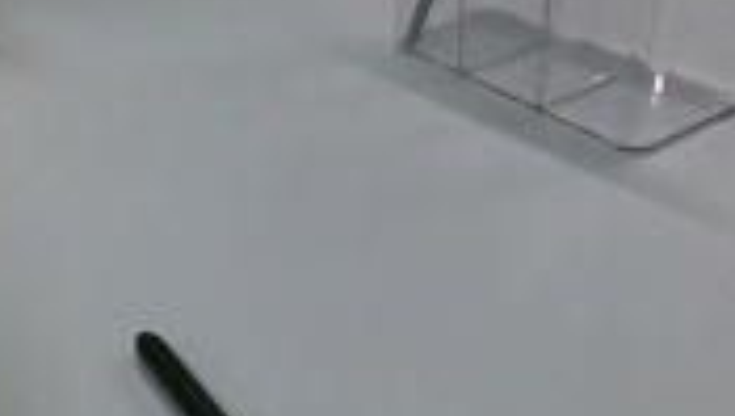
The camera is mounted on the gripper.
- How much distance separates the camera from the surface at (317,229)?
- I'd say 273 mm.
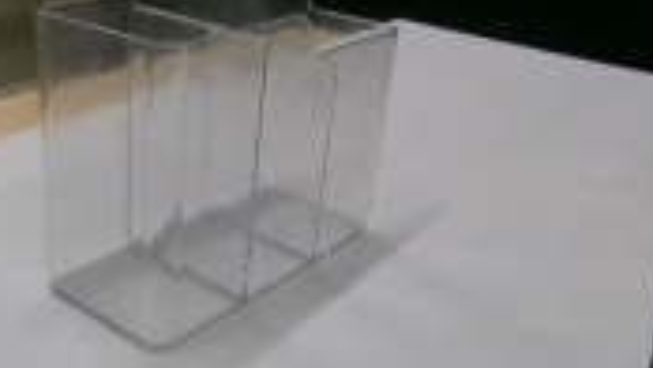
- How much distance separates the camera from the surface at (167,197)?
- I'd say 234 mm.
